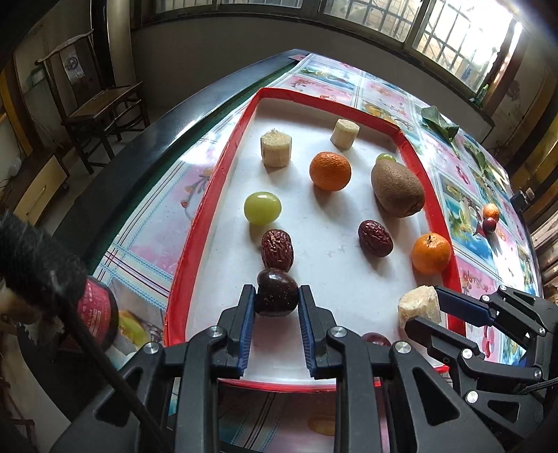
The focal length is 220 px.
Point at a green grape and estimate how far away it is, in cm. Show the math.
Pixel: (262, 208)
Opposite edges: (243, 213), (281, 203)
Size in pixels = √((281 − 243)² + (213 − 203)²) = 39 px
True size ≈ 2.7 cm
Distance = focal length × true size / size in pixels = 220 × 2.7 / 39 = 15.2 cm
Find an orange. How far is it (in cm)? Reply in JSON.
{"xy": [330, 171], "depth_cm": 15.8}
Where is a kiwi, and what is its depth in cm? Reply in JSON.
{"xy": [398, 190], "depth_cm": 15.9}
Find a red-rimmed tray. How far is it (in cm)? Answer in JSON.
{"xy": [223, 167], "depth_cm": 15.5}
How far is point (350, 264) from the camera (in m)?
0.153
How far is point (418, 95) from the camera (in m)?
0.871
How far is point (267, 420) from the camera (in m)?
0.094
